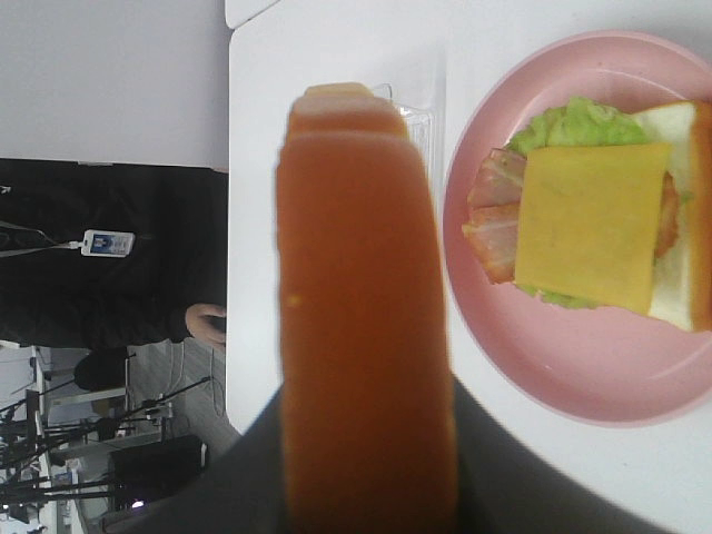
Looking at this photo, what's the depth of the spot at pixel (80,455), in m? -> Roughly 3.458 m
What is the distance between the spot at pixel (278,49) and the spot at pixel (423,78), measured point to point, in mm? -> Roughly 284 mm
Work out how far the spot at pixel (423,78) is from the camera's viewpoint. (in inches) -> Roughly 17.8 in
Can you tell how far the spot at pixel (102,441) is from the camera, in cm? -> Roughly 369.6 cm
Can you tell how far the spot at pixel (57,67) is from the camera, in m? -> Roughly 0.738 m
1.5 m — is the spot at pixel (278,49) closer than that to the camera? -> Yep
